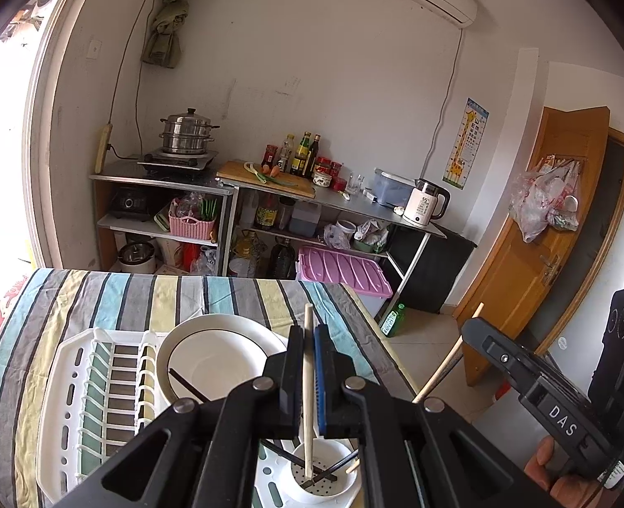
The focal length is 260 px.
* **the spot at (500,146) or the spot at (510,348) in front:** The spot at (510,348)
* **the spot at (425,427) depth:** 55mm
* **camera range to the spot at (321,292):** 546mm
